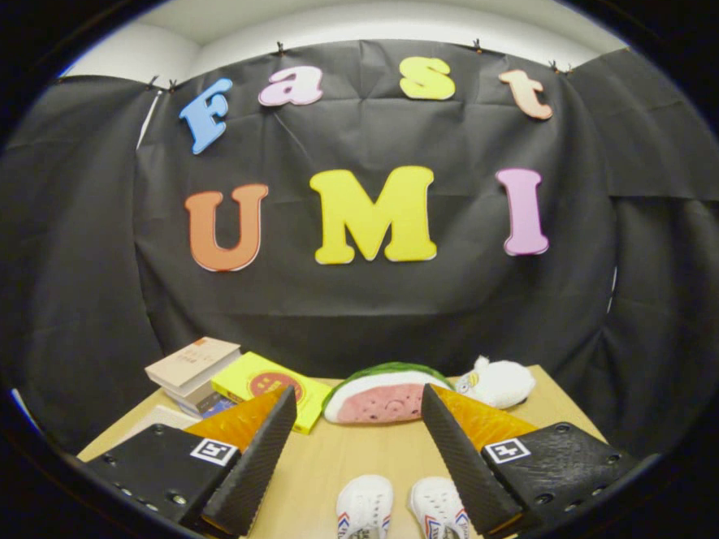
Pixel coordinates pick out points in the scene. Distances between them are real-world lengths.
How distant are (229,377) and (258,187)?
2.086 ft

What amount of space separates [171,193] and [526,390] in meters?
1.30

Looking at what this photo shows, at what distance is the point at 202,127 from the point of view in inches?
29.41

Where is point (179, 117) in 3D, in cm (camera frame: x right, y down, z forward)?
(-82.1, -79.0, 74.9)

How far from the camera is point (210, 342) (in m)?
0.66

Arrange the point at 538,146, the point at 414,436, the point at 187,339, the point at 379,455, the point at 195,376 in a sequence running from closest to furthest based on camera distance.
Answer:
the point at 379,455 → the point at 414,436 → the point at 195,376 → the point at 538,146 → the point at 187,339

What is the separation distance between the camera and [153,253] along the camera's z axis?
31.01 inches

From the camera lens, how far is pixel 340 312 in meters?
0.75

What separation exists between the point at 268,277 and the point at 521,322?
2.709ft

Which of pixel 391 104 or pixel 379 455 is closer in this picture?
pixel 379 455

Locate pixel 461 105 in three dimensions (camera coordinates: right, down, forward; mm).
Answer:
(341, -645, 671)

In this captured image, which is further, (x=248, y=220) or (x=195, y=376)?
(x=248, y=220)

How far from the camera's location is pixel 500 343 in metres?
0.73

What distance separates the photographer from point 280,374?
0.57 meters

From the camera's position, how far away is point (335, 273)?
0.75m

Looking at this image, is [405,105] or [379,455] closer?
[379,455]

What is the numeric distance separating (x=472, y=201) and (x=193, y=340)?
1.11 m

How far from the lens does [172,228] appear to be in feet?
2.58

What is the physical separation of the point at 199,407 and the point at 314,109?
103.8cm

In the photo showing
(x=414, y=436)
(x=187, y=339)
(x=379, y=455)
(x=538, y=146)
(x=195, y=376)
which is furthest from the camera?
(x=187, y=339)

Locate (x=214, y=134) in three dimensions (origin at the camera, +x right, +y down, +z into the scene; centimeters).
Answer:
(-55.4, -59.0, 74.9)

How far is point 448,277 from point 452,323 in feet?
0.53

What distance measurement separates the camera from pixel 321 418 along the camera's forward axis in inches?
19.50
